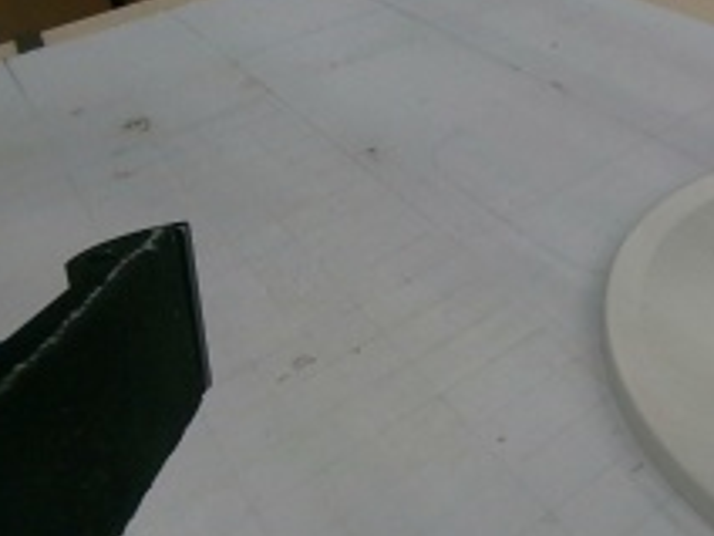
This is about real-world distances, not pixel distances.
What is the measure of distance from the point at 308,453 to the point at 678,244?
0.531 feet

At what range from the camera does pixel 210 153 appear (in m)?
0.42

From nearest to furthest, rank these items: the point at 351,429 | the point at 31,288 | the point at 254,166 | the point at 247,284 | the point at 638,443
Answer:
the point at 638,443, the point at 351,429, the point at 247,284, the point at 31,288, the point at 254,166

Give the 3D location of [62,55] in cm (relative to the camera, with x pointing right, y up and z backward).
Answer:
(-20.9, 15.4, -55.5)

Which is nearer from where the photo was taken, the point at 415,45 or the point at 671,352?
the point at 671,352

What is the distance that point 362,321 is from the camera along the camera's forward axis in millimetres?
296

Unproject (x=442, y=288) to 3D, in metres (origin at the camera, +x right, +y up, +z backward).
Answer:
(0.036, -0.008, -0.302)

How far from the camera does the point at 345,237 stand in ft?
1.11

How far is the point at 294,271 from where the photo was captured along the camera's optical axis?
1.077ft

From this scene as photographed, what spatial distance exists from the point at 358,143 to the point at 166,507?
8.54 inches

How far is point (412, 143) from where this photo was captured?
391mm

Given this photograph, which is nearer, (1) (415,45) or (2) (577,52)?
(2) (577,52)

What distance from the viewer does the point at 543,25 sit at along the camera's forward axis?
476 mm

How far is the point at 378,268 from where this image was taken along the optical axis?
319 millimetres

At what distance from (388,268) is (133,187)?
0.16 m

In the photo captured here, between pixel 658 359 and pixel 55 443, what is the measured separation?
0.699 ft

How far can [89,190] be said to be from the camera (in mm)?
408

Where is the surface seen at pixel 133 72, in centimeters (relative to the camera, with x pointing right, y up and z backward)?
(-15.0, 13.4, -51.7)

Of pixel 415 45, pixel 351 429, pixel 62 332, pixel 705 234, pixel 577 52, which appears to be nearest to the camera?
pixel 62 332

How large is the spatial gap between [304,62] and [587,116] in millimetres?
198

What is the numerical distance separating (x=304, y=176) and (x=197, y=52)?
0.19 metres

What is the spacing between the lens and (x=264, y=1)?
582 millimetres

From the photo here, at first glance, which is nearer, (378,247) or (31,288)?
(378,247)
